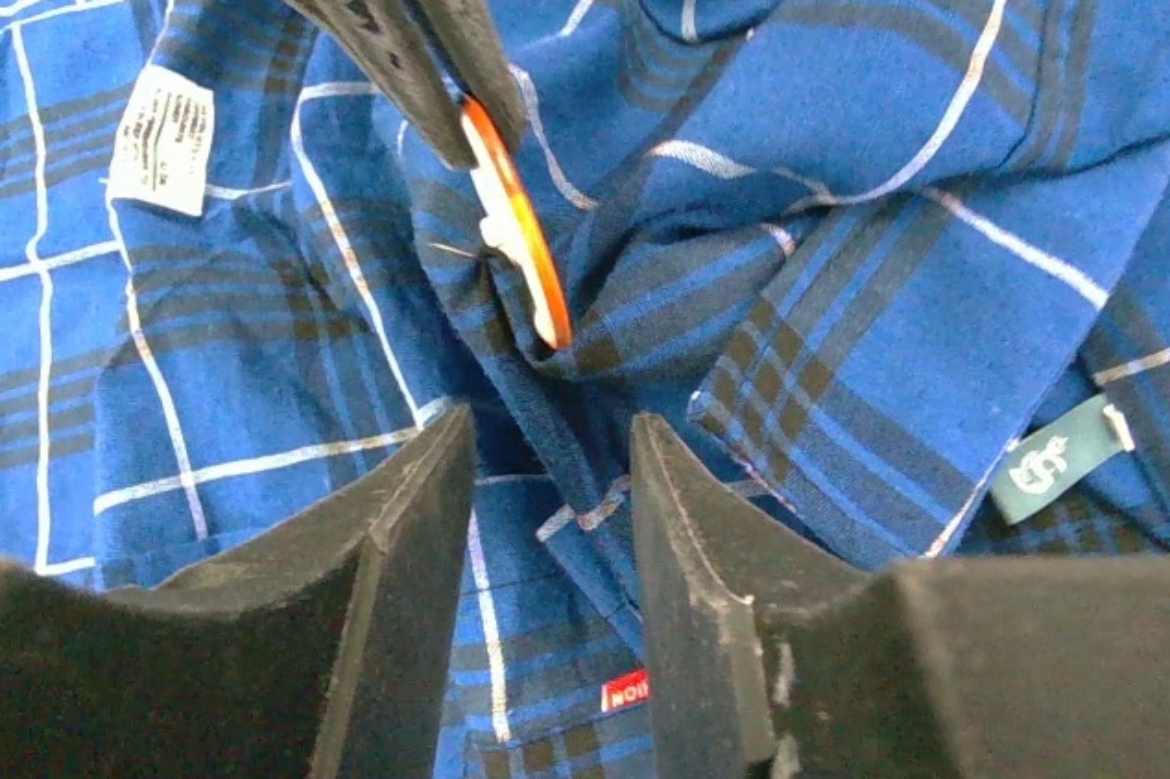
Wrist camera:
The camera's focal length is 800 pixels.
Question: In the picture, if the size label seen at column 626, row 691 slid a little to the right, would the sideways gap between the size label seen at column 626, row 691 and the white label seen at column 170, row 115 widen?
Answer: Yes

Question: If this photo were printed and then turned round through a half circle, which side would the garment seen at column 899, row 239 be on, left or right?
Answer: Left

Question: When the wrist drifts left in the image from above the size label seen at column 626, row 691, is it going away from or toward the white label seen at column 170, row 115?
Answer: Toward

Question: Compared with the spot now at the image centre, does the garment seen at column 899, row 239 slip out of the picture later or earlier when the camera turns left?
Answer: Earlier

